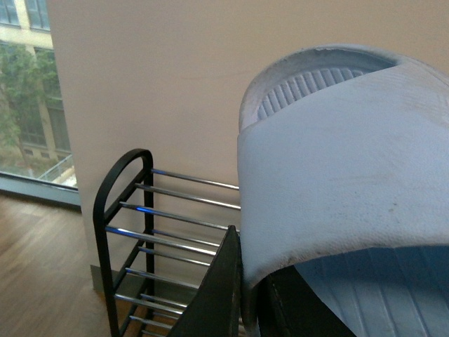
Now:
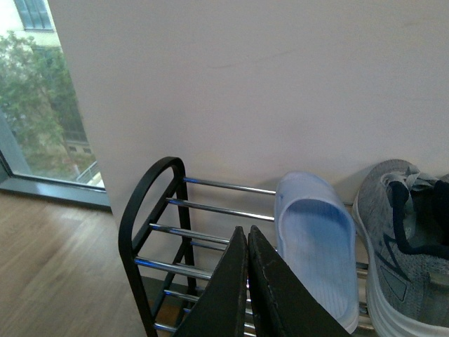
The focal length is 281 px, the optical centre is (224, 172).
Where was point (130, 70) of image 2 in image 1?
[100, 80]
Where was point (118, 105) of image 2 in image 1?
[85, 111]
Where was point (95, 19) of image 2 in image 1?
[71, 30]
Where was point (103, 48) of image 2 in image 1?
[75, 57]
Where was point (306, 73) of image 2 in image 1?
hidden
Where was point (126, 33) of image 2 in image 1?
[100, 46]
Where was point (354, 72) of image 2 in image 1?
hidden
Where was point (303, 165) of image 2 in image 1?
hidden
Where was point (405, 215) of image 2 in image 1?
hidden
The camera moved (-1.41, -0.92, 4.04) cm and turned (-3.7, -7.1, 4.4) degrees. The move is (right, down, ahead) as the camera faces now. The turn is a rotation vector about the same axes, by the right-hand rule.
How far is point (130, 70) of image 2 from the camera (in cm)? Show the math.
Same point in image 1: (100, 80)
Lens distortion: small
Corrected for the turn = (100, 80) rotated by (3.7, 7.1, -4.4) degrees = (130, 73)
Shift in y = 73 - 70 = 3 px, too small to triangulate
Depth ≈ 44.1 cm
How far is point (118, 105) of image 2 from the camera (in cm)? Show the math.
Same point in image 1: (85, 111)
Lens distortion: small
Corrected for the turn = (85, 111) rotated by (3.7, 7.1, -4.4) degrees = (120, 105)
Shift in x = 120 - 118 = 2 px, too small to triangulate
Depth ≈ 48.1 cm
